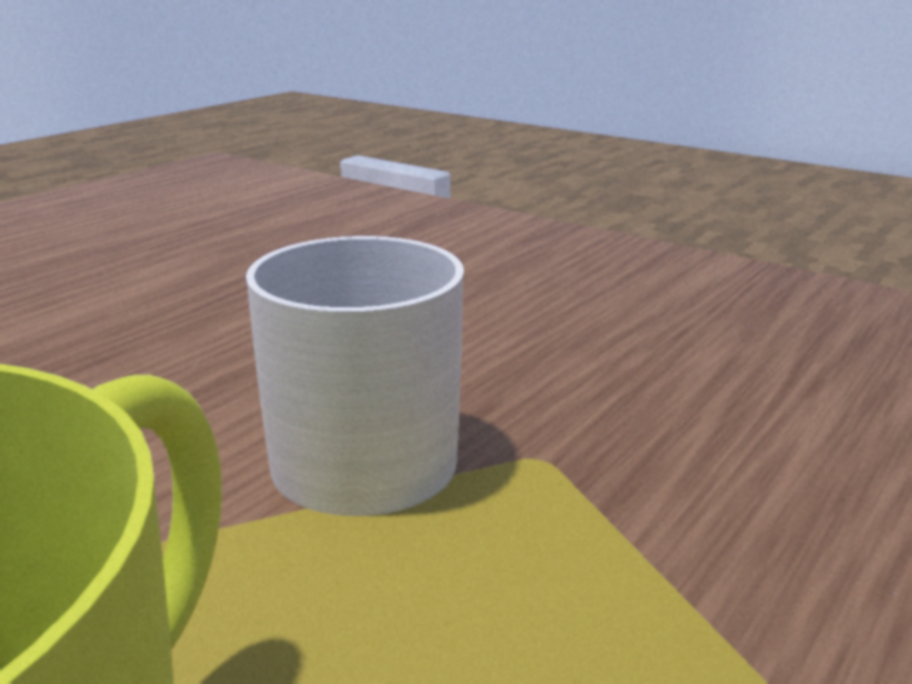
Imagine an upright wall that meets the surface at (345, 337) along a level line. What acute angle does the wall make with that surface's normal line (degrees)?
90°
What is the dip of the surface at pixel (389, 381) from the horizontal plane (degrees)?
89°
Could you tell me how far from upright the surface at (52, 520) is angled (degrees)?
3°
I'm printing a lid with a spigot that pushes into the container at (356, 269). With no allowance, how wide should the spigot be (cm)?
5.7 cm
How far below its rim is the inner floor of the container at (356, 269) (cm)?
6.2 cm
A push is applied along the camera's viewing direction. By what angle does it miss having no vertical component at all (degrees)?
24°
